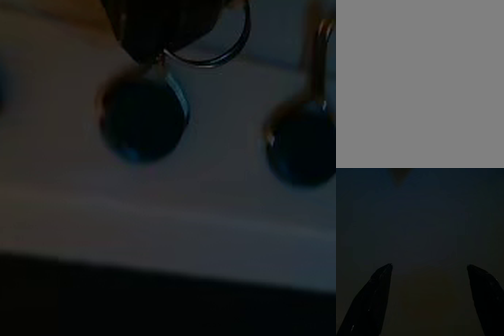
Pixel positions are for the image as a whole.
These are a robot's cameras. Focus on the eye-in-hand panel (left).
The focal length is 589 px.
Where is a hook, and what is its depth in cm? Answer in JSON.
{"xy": [143, 111], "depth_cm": 14.6}
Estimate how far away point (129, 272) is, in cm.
16.2
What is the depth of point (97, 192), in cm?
15.4
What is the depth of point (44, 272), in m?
0.158
